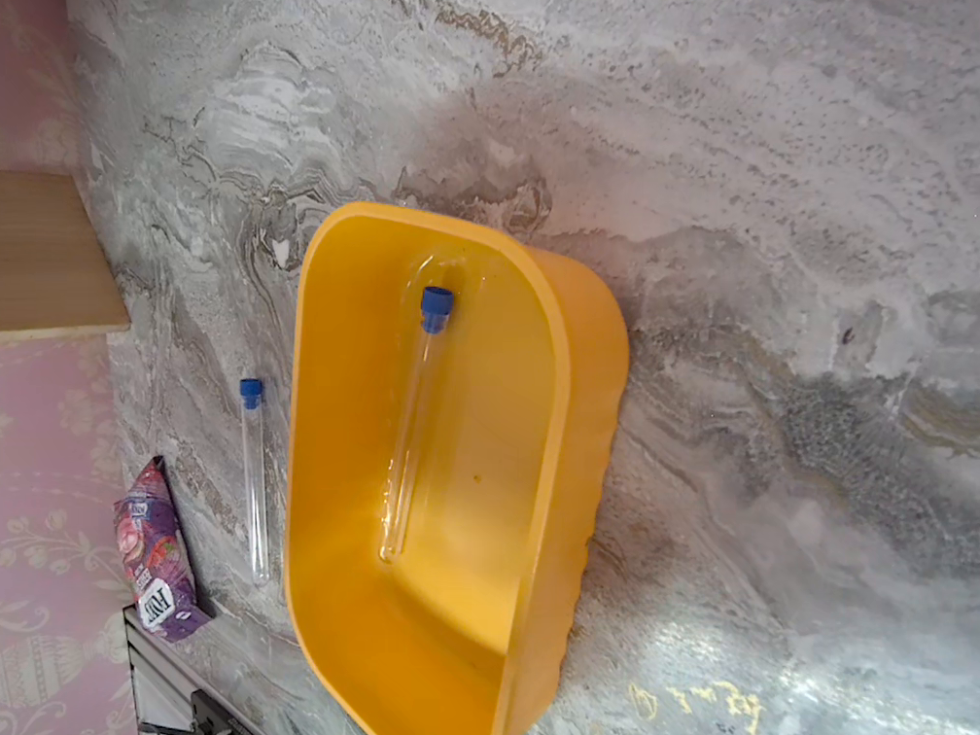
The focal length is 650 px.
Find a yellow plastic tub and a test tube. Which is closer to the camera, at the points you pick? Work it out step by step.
Yellow plastic tub: pixel (432, 632), depth ≈ 38.4 cm
Test tube: pixel (438, 300), depth ≈ 32.9 cm
Compare the depths: 32.9 < 38.4
Closer to the camera: test tube
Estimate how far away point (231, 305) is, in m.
0.515
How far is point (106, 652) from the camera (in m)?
0.845
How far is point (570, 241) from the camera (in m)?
0.286
